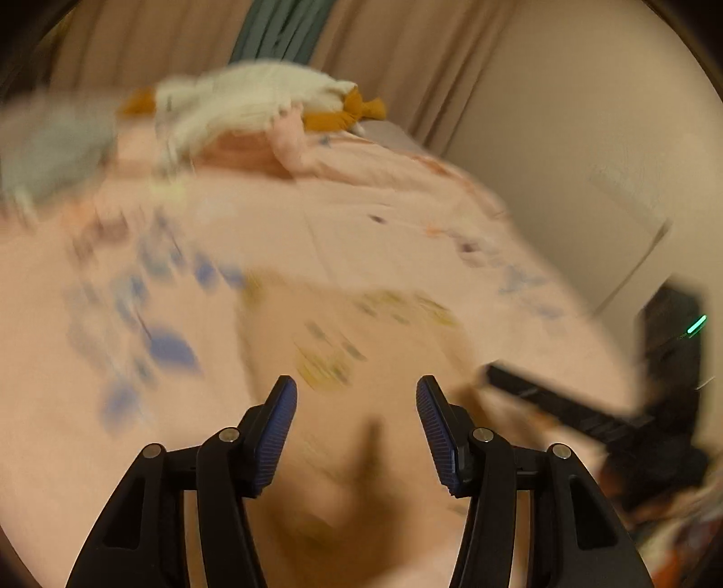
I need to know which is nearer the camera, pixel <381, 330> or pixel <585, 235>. pixel <381, 330>
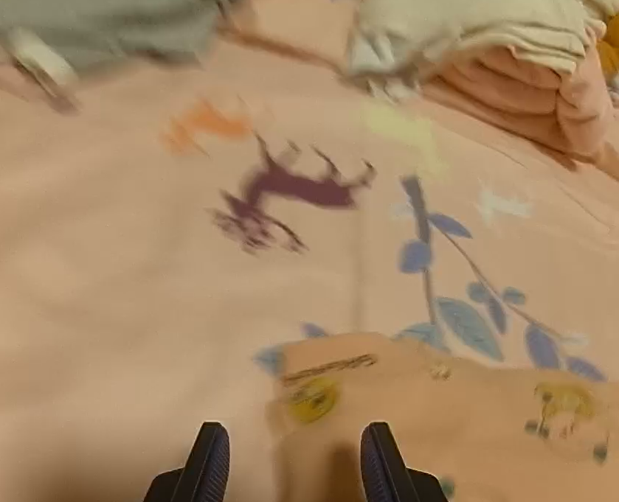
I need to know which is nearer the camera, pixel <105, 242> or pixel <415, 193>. pixel <105, 242>
